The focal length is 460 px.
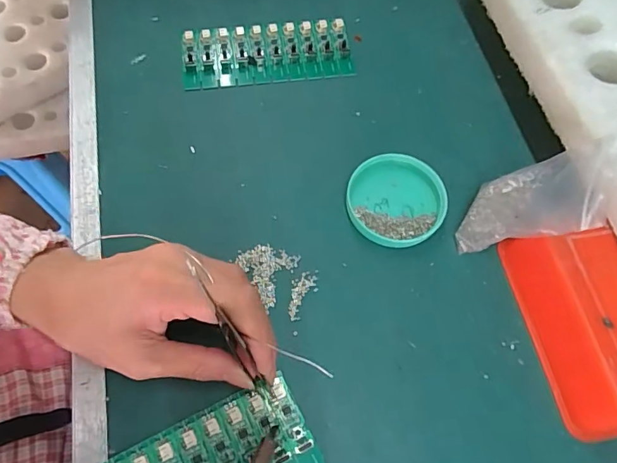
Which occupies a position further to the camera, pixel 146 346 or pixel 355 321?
pixel 355 321

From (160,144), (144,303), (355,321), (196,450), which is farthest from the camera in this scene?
(160,144)

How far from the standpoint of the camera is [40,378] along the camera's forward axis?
1.269 ft

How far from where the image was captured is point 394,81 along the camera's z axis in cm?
37.3

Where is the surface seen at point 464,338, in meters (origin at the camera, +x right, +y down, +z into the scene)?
(0.098, 0.067, 0.295)

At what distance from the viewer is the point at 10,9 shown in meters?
0.60

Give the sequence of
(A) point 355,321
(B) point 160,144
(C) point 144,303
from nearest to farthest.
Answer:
(C) point 144,303, (A) point 355,321, (B) point 160,144

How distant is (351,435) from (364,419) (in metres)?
0.01

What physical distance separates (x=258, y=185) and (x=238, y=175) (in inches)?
0.67

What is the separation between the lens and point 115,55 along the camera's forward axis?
363 mm

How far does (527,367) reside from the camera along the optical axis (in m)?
0.29

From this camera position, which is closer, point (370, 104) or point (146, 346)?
point (146, 346)

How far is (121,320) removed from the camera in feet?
0.73

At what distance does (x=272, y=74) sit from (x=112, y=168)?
0.480ft

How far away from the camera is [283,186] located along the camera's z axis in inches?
12.92

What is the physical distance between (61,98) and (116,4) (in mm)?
259

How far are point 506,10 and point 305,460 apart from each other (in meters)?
0.33

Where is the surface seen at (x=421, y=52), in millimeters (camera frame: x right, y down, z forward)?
(93, -147, 385)

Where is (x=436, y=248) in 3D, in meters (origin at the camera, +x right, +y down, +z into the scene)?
(0.086, 0.012, 0.317)

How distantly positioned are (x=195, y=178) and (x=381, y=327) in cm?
16.7

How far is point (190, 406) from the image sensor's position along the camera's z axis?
0.868 feet

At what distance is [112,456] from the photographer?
0.25 metres

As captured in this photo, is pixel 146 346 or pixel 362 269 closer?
pixel 146 346
